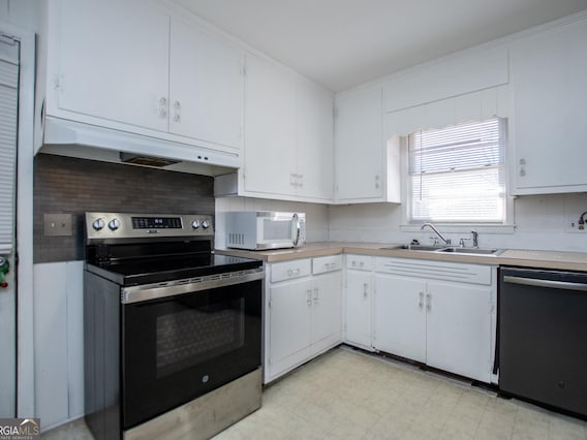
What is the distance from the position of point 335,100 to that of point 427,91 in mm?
957

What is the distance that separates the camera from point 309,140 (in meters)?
2.99

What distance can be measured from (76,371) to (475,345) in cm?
246

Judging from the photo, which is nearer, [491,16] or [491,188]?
[491,16]

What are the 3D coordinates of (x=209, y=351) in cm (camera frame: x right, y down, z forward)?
(-44, 69, 169)

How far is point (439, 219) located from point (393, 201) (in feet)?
1.45

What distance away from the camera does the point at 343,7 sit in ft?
6.54

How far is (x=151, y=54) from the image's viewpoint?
1882mm

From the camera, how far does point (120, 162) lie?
2029mm

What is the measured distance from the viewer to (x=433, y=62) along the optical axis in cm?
261

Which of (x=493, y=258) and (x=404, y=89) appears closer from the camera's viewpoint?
(x=493, y=258)

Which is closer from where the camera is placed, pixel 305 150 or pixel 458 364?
pixel 458 364

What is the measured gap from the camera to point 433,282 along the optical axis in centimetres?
228

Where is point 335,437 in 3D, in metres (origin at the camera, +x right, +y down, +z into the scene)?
(0.22, 1.15, 1.68)

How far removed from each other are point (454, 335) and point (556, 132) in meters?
1.52

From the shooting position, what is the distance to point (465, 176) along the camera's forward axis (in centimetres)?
273

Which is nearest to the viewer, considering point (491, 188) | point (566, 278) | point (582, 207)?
point (566, 278)

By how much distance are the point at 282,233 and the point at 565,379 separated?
6.30ft

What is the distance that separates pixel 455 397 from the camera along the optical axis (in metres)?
2.01

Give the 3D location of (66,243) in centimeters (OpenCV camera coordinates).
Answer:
(-127, 13, 186)

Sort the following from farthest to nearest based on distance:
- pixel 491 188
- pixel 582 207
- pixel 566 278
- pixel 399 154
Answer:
pixel 399 154
pixel 491 188
pixel 582 207
pixel 566 278

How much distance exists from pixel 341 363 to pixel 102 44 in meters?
2.60

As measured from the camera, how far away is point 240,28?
222 cm
